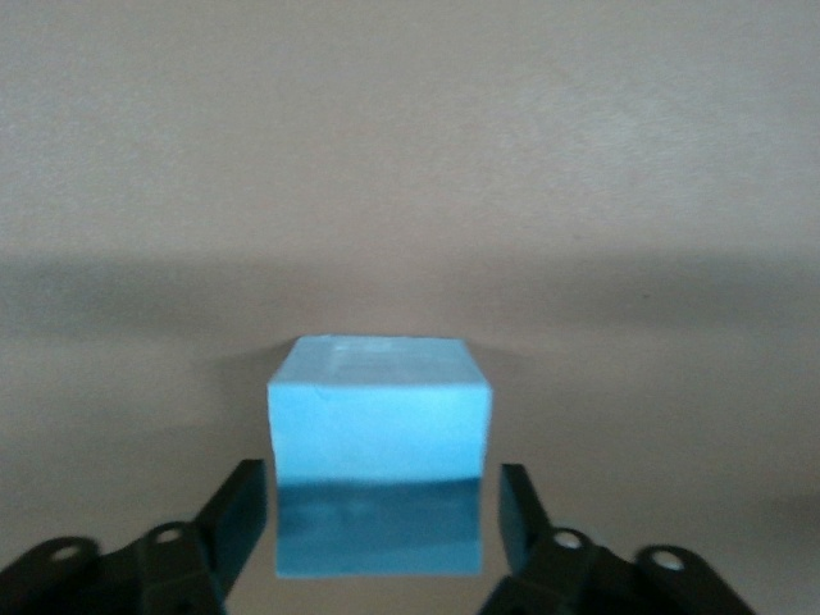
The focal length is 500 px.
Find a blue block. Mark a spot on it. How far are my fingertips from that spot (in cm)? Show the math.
Where the fingertips would meet: at (382, 500), depth ≈ 16.4 cm
Blue block: at (379, 423), depth ≈ 14.0 cm
Ahead = object depth − fingertip depth = 14.0 − 16.4 = -2.4 cm
Right of the fingertips ≈ 0.1 cm
Down from the fingertips ≈ -3.1 cm
Distance = √(ahead² + right² + down²) = √((-2.4)² + 0.1² + (-3.1)²) = 3.9 cm
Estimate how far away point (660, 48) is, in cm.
17.9
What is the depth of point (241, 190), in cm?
17.0
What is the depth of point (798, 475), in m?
0.216
